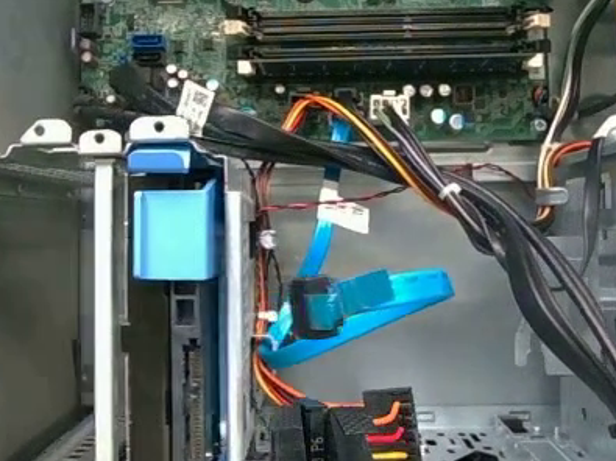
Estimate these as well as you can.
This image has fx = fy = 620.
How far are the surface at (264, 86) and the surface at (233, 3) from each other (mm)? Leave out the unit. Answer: 47
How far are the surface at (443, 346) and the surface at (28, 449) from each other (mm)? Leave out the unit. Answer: 208
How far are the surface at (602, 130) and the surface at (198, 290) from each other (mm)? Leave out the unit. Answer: 181
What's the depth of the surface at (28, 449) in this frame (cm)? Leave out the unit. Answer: 25.6
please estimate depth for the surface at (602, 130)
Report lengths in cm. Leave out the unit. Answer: 25.9
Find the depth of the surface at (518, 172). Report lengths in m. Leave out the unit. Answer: 0.325
